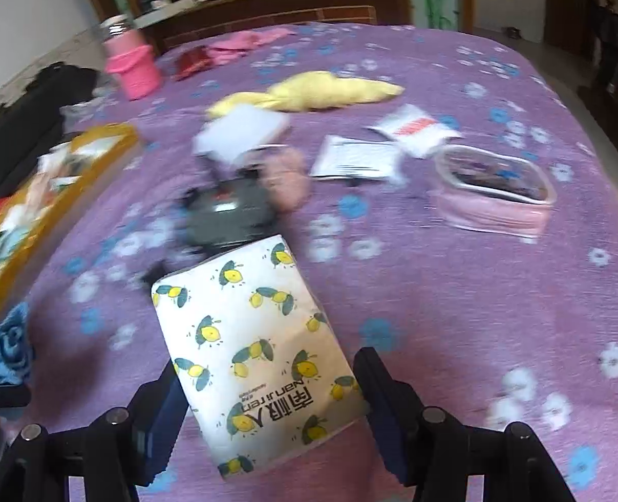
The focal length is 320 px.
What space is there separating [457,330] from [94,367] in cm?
24.2

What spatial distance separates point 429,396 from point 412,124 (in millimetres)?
253

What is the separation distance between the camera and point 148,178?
0.305 metres

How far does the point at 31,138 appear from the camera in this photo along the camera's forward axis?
0.886 meters

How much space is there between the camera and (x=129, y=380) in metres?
0.168

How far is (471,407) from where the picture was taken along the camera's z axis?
0.446 feet

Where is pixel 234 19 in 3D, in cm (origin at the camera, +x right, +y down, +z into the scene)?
(-27.9, -97.7, 103.0)

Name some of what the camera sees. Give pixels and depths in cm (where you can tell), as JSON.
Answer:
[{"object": "towel", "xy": [4, 350]}, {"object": "white tissue pack", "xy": [255, 344], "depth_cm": 9.6}]

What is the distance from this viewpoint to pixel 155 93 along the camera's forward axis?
1.635ft

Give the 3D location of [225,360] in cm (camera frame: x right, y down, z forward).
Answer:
(-2.6, 3.4, 9.2)

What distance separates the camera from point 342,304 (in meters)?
0.187

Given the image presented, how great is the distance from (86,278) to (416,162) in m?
0.310

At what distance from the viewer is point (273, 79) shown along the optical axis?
42.3cm

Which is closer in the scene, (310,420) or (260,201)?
(310,420)

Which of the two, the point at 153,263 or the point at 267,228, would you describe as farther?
the point at 153,263

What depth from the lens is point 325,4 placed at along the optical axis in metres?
0.928

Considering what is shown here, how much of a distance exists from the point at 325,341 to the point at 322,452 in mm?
76

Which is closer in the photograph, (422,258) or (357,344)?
(357,344)
